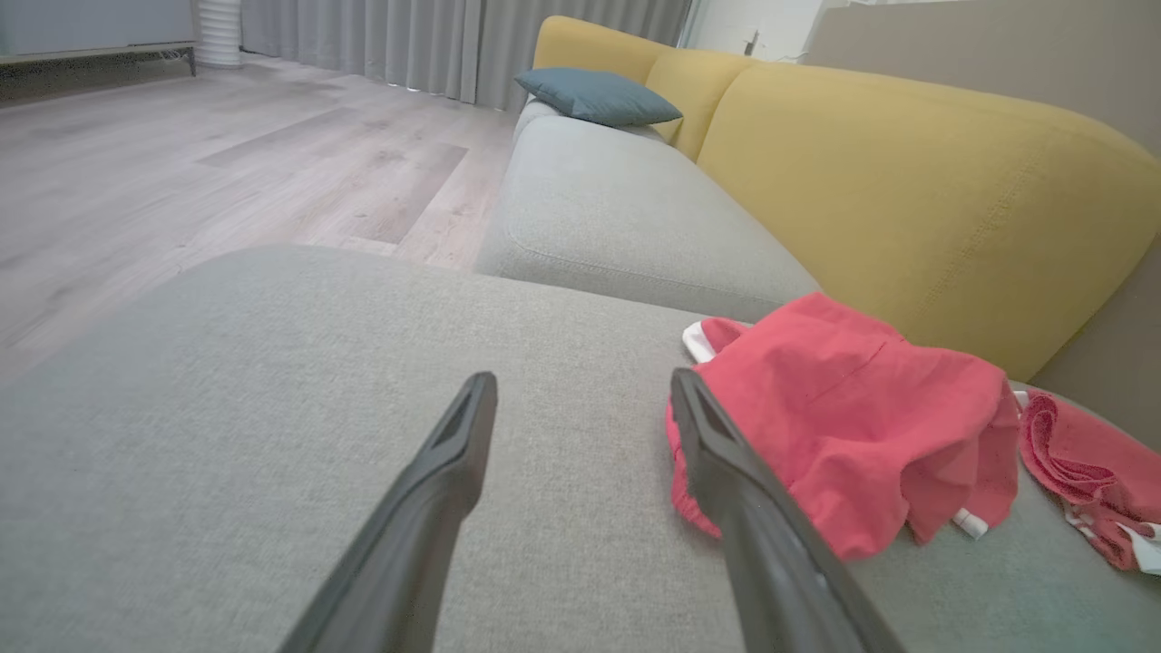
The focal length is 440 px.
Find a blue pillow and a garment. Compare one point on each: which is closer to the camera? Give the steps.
Blue pillow: at (594, 96), depth ≈ 150.8 cm
Garment: at (876, 418), depth ≈ 23.3 cm
Compare the depths: 23.3 < 150.8
Closer: garment
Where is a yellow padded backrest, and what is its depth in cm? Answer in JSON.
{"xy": [961, 202], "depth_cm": 57.0}
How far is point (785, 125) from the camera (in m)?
1.025
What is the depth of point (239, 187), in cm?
127.0
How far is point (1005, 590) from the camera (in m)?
0.243
